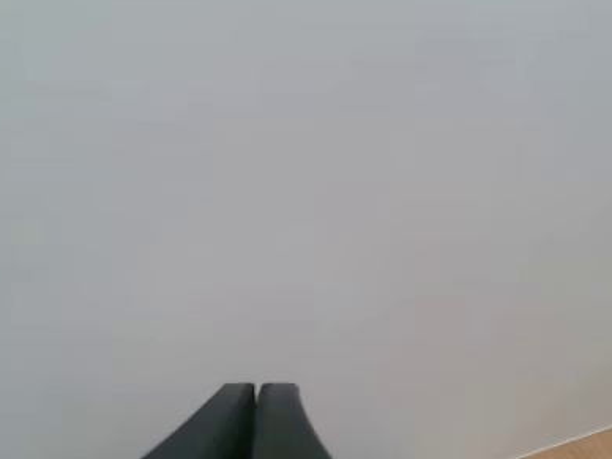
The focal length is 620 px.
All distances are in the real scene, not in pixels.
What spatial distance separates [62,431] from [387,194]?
0.229 meters

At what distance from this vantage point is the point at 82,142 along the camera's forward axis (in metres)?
0.243

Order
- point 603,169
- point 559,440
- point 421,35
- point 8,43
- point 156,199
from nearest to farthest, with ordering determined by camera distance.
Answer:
point 8,43, point 421,35, point 156,199, point 603,169, point 559,440

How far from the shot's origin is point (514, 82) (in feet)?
0.871

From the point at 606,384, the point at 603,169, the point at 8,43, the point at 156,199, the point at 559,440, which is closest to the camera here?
the point at 8,43

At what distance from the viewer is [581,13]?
251 millimetres

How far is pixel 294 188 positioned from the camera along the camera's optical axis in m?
0.277

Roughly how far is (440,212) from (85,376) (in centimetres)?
20.4

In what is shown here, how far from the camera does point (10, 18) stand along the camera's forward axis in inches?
8.31

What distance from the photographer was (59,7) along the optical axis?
0.212 m

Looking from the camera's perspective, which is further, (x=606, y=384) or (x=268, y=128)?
(x=606, y=384)

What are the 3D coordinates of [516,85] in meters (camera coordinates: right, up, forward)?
(0.092, 0.063, 0.266)

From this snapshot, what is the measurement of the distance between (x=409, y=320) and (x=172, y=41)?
203mm

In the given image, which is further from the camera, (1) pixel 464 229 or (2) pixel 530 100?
(1) pixel 464 229

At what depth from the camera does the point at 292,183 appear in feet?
0.901

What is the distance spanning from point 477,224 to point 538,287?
7.4cm

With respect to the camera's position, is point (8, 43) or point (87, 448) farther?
point (87, 448)

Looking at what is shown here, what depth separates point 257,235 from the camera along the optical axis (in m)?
0.289

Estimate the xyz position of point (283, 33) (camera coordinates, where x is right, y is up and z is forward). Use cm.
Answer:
(-0.8, 7.3, 23.2)

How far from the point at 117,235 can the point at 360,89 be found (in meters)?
0.123

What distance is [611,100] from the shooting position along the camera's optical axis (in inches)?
11.06

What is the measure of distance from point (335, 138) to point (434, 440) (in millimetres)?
272

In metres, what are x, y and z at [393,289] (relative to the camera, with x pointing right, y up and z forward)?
(0.047, -0.033, 0.330)
